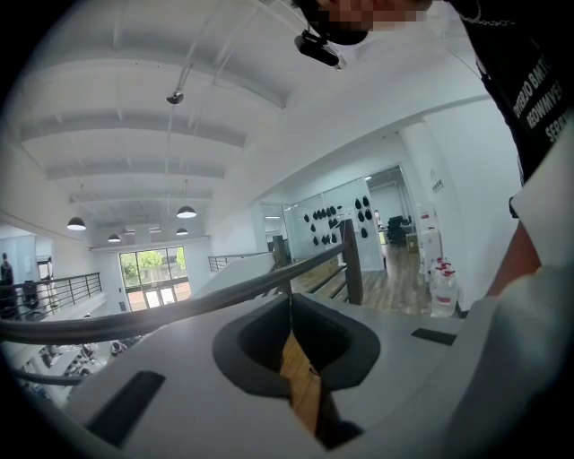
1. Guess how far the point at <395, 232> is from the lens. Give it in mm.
Approximately 3986mm.
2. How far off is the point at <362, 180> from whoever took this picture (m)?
2.875m or so.
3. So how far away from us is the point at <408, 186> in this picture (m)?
Roughly 2.213m from the viewpoint.
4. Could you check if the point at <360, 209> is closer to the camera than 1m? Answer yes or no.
No
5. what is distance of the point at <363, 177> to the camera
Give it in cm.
Maybe 283.6cm.
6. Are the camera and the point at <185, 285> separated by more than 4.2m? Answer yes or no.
Yes
